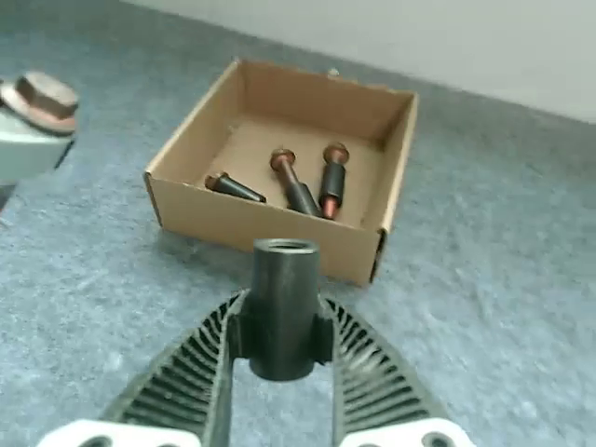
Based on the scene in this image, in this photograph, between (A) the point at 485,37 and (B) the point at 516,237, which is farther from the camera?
(A) the point at 485,37

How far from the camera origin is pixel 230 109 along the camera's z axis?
35.3cm

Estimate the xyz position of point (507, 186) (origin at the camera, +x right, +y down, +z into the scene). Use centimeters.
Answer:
(16.0, -3.0, 34.1)

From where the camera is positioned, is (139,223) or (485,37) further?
(485,37)

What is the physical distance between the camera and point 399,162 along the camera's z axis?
0.888 feet

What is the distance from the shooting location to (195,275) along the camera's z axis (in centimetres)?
27.0

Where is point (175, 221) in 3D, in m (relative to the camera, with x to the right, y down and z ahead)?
(-0.090, -0.002, 0.283)

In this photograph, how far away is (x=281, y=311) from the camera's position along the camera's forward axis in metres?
0.105

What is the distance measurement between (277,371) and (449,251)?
0.213 m

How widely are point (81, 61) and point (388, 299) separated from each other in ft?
1.310

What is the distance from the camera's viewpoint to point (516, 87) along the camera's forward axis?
0.411 metres

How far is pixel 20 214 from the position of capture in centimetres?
29.8

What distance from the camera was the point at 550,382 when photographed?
234 mm

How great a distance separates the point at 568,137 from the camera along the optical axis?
390mm

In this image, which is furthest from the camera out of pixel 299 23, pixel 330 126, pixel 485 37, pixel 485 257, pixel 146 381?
pixel 299 23

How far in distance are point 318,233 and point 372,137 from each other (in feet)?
0.490

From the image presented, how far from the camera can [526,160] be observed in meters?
0.364

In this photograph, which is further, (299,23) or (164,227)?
(299,23)

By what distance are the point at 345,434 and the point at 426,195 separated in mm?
275

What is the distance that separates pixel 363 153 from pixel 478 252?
0.409 ft

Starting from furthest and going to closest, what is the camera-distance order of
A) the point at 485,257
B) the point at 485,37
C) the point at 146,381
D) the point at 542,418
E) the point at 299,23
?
the point at 299,23 > the point at 485,37 > the point at 485,257 > the point at 542,418 > the point at 146,381

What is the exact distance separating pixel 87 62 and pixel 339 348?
0.458m

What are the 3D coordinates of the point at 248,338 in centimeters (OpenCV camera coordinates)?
(-1.6, 3.0, 11.1)
